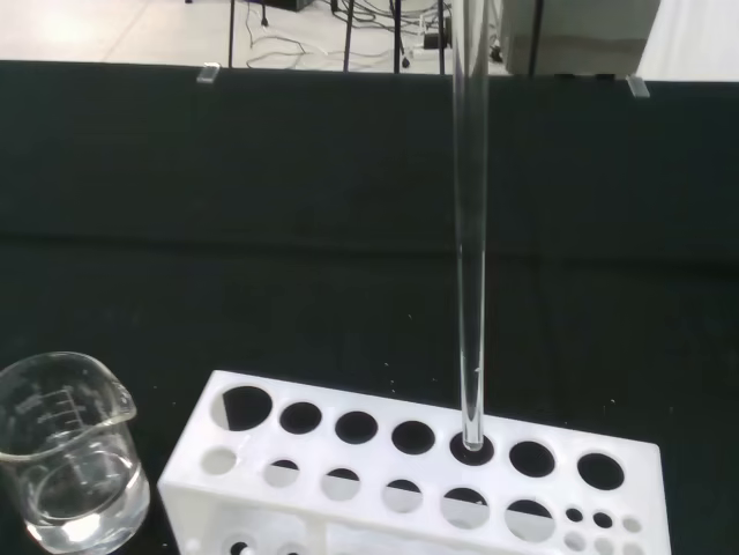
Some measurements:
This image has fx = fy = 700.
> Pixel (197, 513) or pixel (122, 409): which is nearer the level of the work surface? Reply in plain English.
The one that's lower is pixel (197, 513).
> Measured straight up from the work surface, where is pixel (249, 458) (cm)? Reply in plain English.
Measured up from the work surface, pixel (249, 458) is at 8.9 cm.
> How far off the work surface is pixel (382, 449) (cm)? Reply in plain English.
Relative to the work surface, the height of pixel (382, 449) is 8.9 cm.
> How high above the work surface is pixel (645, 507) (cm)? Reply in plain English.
Measured up from the work surface, pixel (645, 507) is at 8.8 cm.
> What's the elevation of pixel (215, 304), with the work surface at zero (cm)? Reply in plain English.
Pixel (215, 304) is 0.0 cm above the work surface.
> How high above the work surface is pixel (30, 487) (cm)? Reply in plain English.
Relative to the work surface, the height of pixel (30, 487) is 6.5 cm.
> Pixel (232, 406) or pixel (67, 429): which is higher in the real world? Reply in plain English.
The one that's higher is pixel (232, 406).
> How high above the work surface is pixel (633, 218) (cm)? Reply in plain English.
Measured up from the work surface, pixel (633, 218) is at 0.0 cm.
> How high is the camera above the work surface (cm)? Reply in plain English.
The camera is 37.3 cm above the work surface.
